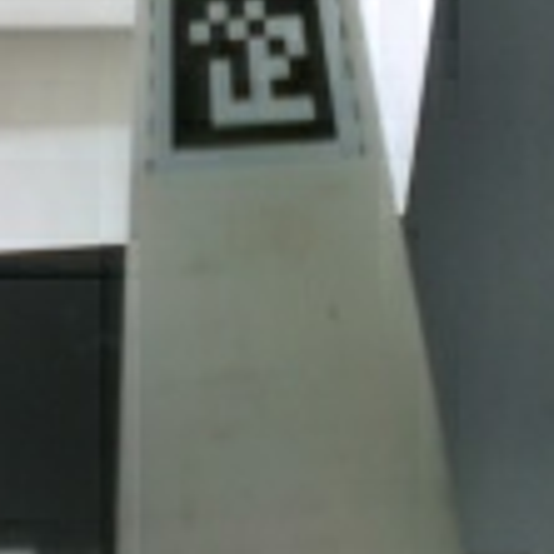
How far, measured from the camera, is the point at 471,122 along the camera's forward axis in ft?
0.753

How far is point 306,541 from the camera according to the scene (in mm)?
72

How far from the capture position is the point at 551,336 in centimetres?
26.8

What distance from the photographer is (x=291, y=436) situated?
7.6 centimetres

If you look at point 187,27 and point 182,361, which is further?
point 187,27

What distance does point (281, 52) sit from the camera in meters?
0.098

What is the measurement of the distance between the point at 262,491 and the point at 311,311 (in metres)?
0.013

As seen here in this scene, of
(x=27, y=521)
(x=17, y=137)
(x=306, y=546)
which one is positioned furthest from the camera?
(x=27, y=521)

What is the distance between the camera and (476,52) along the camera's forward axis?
8.69 inches

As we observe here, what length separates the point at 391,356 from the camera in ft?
0.262

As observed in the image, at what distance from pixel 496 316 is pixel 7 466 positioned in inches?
6.35

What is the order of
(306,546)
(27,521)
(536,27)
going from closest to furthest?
1. (306,546)
2. (536,27)
3. (27,521)

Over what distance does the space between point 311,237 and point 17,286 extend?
0.164m

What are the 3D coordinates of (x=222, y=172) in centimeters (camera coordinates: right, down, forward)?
(-0.6, -0.7, 8.9)

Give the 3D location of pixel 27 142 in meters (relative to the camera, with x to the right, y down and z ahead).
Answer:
(-0.057, -0.017, 0.177)

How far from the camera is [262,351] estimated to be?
0.260 ft

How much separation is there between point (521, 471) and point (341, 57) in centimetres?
21.7

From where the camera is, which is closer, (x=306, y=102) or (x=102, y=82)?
(x=306, y=102)

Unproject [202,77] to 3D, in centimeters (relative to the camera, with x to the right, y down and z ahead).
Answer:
(-0.9, -1.4, 9.5)

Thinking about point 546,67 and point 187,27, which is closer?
point 187,27

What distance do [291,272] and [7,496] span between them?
20.4cm

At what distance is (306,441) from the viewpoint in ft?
0.248
